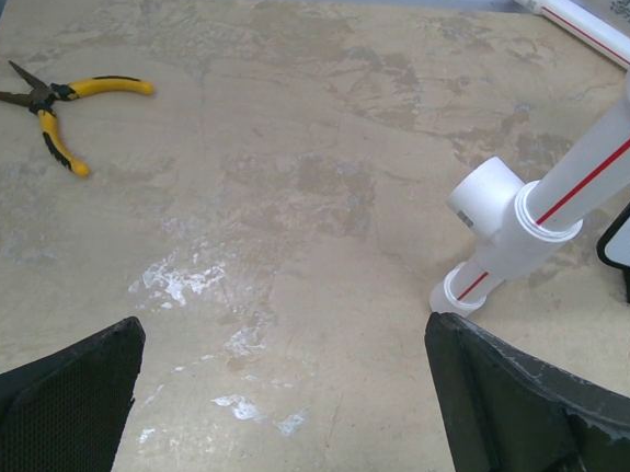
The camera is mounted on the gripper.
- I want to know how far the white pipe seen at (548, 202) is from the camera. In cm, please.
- 20.6 cm
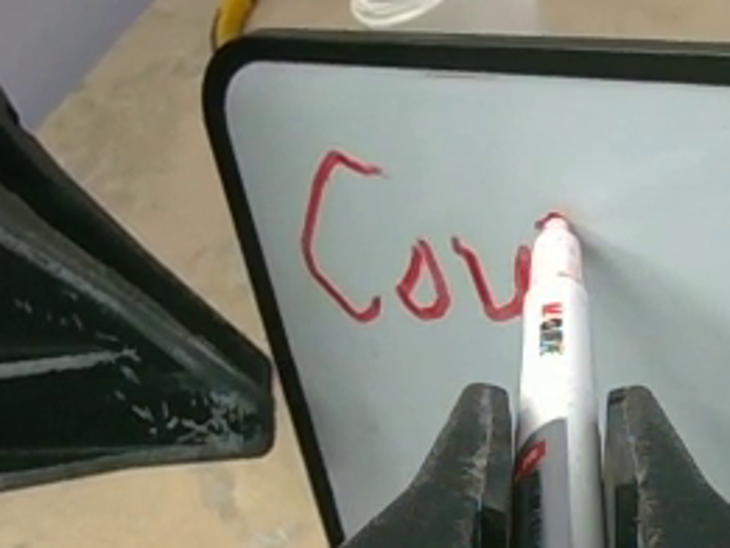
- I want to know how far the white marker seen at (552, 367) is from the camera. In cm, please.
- 15.0 cm
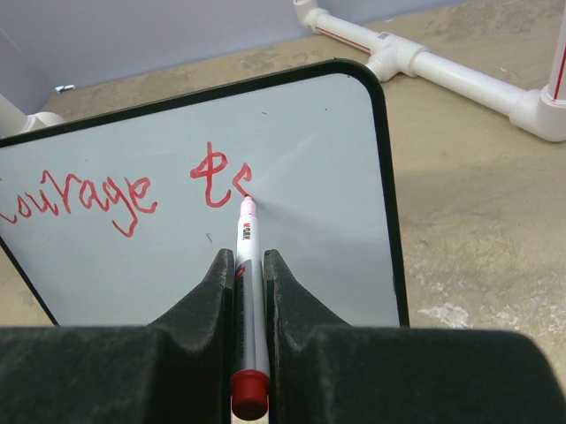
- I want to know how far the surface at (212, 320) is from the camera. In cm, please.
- 8.1 cm
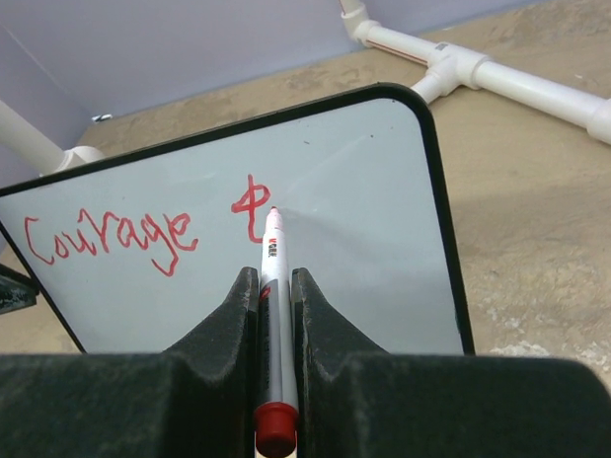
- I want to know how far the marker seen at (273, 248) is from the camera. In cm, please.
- 16.3 cm
